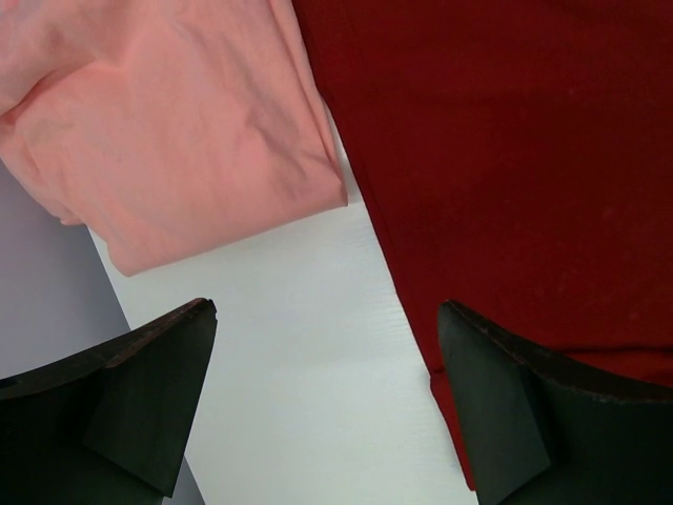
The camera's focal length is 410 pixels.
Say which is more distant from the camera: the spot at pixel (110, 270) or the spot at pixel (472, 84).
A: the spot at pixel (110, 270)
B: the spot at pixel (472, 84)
A

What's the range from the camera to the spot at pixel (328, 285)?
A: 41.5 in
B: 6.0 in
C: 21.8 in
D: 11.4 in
D

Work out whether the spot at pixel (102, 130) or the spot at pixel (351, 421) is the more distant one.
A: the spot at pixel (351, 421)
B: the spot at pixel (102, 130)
A

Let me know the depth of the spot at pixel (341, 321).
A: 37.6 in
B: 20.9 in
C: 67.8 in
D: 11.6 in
D

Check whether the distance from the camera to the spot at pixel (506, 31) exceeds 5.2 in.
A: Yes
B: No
A

